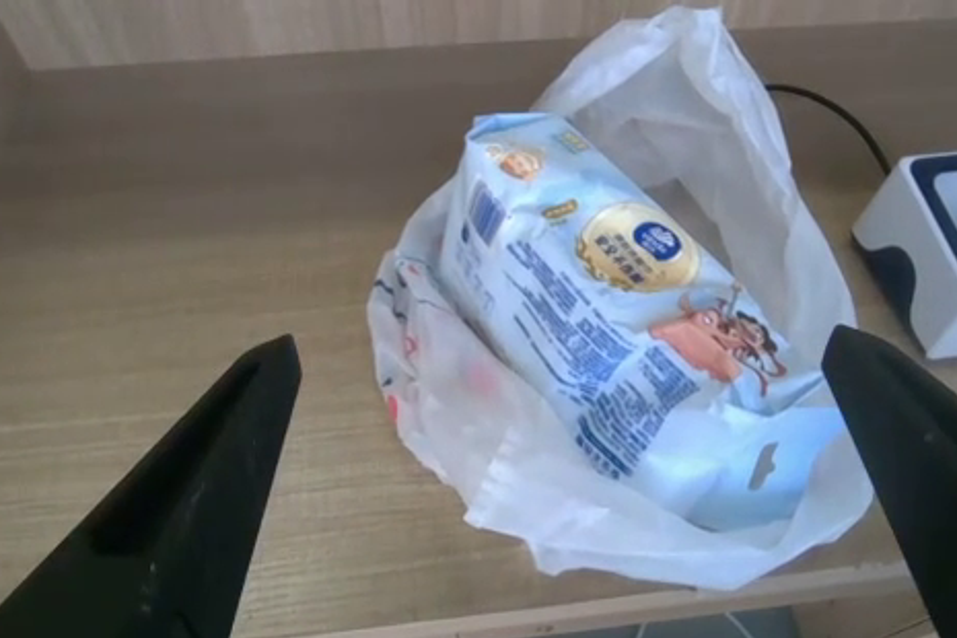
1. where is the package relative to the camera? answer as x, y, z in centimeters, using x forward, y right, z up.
(29.2, 4.6, -0.4)
